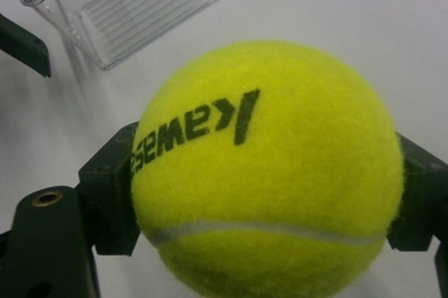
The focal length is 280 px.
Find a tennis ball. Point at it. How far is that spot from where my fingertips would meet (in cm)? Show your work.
Where the fingertips would meet: pixel (254, 159), depth: about 11.2 cm
Tennis ball: pixel (267, 178), depth: about 4.9 cm
Forward = object depth - fingertip depth = 4.9 - 11.2 = -6.3 cm
Right of the fingertips: about -0.3 cm
Down from the fingertips: about 0.0 cm
Total distance = sqrt(forward^2 + right^2 + down^2) = sqrt((-6.3)^2 + (-0.3)^2 + 0.0^2) = 6.3 cm
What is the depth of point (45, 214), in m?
0.064
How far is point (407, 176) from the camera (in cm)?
7.3
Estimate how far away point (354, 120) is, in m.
0.053
